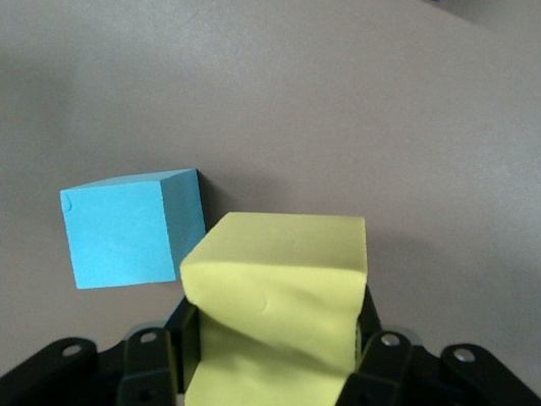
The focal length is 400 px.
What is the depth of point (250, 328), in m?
0.135
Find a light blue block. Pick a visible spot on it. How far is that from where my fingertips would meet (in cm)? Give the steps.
Where the fingertips would meet: pixel (280, 315), depth ≈ 16.4 cm
Light blue block: pixel (134, 224), depth ≈ 22.4 cm
Forward = object depth - fingertip depth = 22.4 - 16.4 = 6.0 cm
Right of the fingertips ≈ -8.6 cm
Down from the fingertips ≈ -2.9 cm
Distance = √(forward² + right² + down²) = √(6.0² + (-8.6)² + (-2.9)²) = 10.9 cm
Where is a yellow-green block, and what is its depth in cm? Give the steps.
Pixel: (275, 281)
Edge pixels: (199, 309), (360, 309)
Apparent size = 360 - 199 = 161 px
True size ≈ 5.5 cm
Distance from the camera = focal length × true size / apparent size = 400 × 5.5 / 161 = 13.7 cm
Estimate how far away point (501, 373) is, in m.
0.099
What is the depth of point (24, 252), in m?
0.296
